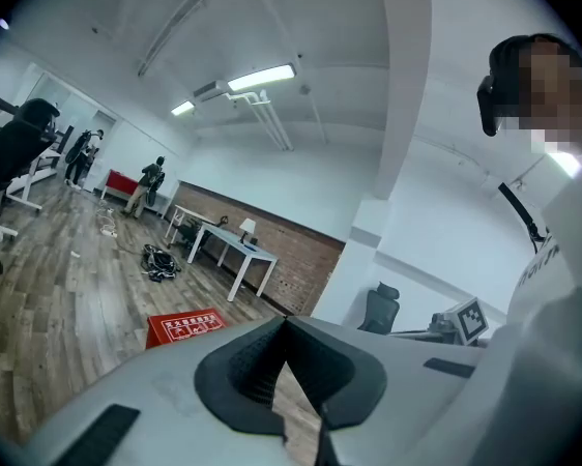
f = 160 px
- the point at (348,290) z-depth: 1.98 meters
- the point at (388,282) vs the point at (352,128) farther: the point at (352,128)
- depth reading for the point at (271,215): 2.93 meters
